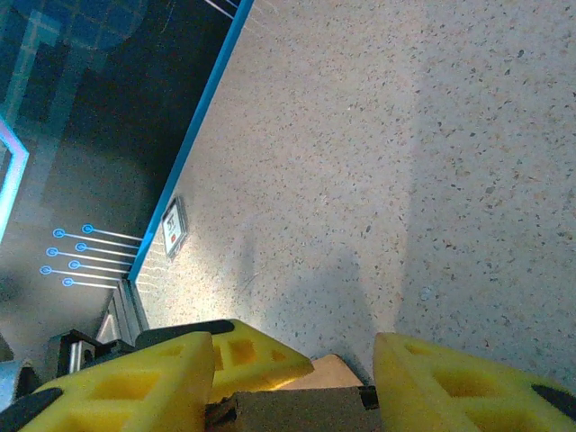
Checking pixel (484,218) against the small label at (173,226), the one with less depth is pixel (484,218).
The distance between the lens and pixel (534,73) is 19.7 cm.
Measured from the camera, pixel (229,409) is 9.0 cm away.
